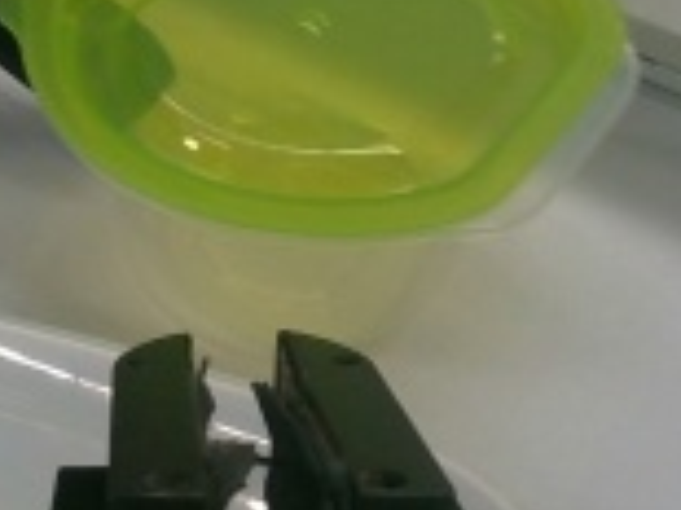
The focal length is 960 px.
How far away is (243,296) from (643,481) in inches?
3.60

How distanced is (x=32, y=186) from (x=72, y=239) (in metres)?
0.022

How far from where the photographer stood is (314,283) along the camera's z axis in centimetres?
22.5

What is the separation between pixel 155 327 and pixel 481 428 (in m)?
0.074

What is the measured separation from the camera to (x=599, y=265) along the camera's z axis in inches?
9.14

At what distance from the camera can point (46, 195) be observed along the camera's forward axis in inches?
9.34

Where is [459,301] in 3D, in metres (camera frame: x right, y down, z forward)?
(0.025, 0.011, 0.224)

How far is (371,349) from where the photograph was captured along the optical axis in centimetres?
21.4

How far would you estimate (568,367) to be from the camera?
0.706 feet

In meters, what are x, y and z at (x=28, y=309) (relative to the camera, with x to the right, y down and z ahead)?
(-0.073, 0.012, 0.215)

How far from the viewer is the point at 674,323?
0.224m

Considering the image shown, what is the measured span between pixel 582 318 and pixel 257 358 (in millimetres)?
72

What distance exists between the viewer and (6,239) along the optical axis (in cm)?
22.8

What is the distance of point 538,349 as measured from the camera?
21.7cm

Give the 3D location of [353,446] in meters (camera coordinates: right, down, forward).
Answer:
(0.001, 0.017, 0.084)

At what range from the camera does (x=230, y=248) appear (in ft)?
0.755

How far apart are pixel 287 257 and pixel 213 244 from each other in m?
0.018
